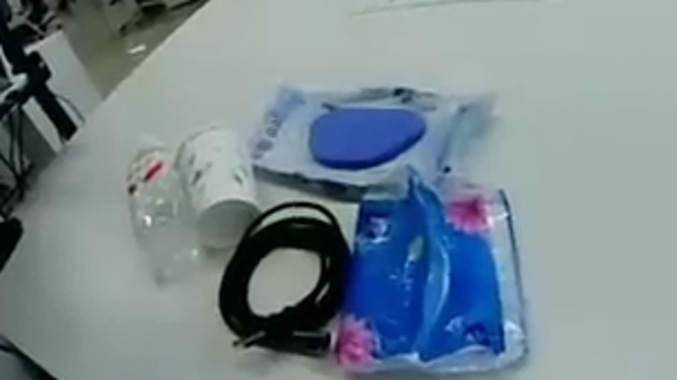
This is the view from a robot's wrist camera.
1. Suppose someone stood far beyond both objects, looking straight back toward the camera. Which would be farther from them, the blue packet seen at (433, 276) or the blue disc?
the blue packet
2. If some code reports x(the paper cup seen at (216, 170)) < x(the blue disc) for this photo, which way across the image, right or left, does its x-axis run?
right
3. Scanning the image column by column from right to left, which do you reach first, the paper cup or the blue packet seen at (433, 276)?
the blue packet
4. If the blue disc were put where the blue packet seen at (433, 276) is and the blue packet seen at (433, 276) where the blue disc is, would the blue packet seen at (433, 276) be moving away from the camera?
yes
